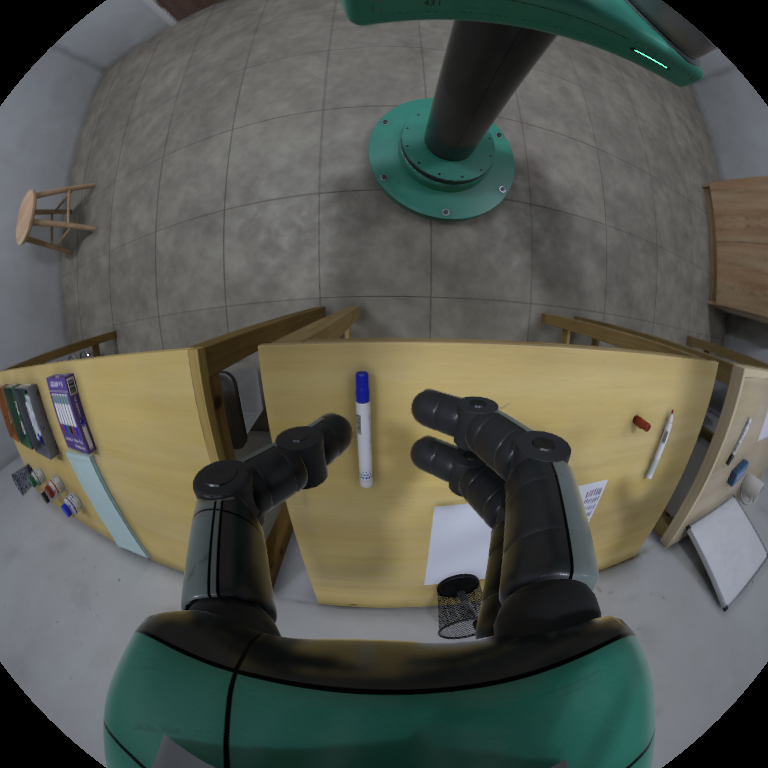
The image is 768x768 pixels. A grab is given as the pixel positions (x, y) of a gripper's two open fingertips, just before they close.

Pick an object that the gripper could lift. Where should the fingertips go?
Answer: [[348, 431], [380, 432]]

